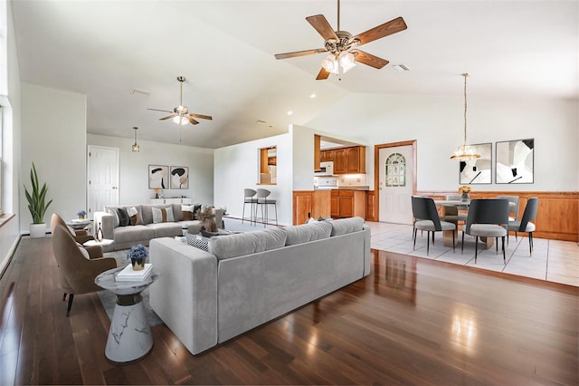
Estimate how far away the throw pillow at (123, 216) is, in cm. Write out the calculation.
Edge pixels: (121, 207), (124, 226)
Actual size ≈ 34.0 cm
Apparent size = √((124 − 121)² + (226 − 207)²) = 19 px
Focal length ≈ 270 px
Depth = focal length × actual size / apparent size = 270 × 34.0 / 19 = 483.2 cm
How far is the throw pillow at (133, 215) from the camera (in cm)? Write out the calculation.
Edge pixels: (131, 206), (136, 225)
Actual size ≈ 35.6 cm
Apparent size = √((136 − 131)² + (225 − 206)²) = 20 px
Depth = focal length × actual size / apparent size = 270 × 35.6 / 20 = 480.6 cm
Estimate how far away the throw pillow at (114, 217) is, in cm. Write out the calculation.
Edge pixels: (110, 208), (117, 226)
Actual size ≈ 34.9 cm
Apparent size = √((117 − 110)² + (226 − 208)²) = 19 px
Depth = focal length × actual size / apparent size = 270 × 34.9 / 19 = 495.9 cm
